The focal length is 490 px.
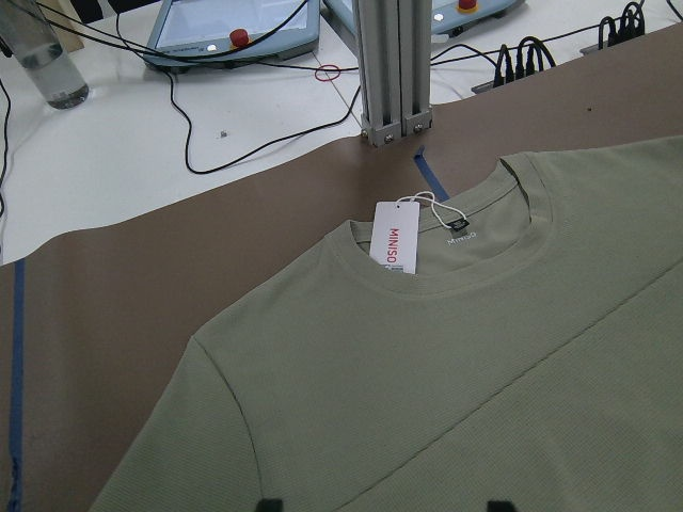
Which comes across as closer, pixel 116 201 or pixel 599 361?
pixel 599 361

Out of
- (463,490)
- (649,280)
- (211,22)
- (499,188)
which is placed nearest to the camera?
(463,490)

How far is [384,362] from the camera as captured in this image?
372mm

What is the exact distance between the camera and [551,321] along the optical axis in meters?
0.375

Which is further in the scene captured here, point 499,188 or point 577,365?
point 499,188

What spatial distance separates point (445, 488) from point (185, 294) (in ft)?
0.858

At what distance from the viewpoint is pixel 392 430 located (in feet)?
1.118

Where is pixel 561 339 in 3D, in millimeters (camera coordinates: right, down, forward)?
(162, 63, 365)

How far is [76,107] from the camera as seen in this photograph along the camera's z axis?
81.5 cm

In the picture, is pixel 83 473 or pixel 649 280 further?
pixel 649 280

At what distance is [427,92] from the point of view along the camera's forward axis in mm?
478

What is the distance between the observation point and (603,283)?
0.388 m

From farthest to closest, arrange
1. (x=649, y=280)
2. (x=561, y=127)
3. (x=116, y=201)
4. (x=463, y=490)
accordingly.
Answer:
(x=116, y=201), (x=561, y=127), (x=649, y=280), (x=463, y=490)

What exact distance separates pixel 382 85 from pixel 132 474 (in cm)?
37.7

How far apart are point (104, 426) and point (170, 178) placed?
39.5cm

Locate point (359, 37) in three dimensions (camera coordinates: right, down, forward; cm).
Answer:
(1.4, -18.4, 41.9)

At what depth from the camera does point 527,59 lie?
63.6 cm

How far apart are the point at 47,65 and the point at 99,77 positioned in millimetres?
102

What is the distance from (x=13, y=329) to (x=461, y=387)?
386 millimetres

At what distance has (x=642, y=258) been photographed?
39.6 centimetres

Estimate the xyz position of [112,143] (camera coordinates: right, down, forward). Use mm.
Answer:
(-348, -168, 746)

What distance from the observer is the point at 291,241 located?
45.4 centimetres

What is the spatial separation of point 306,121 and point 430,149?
0.277m
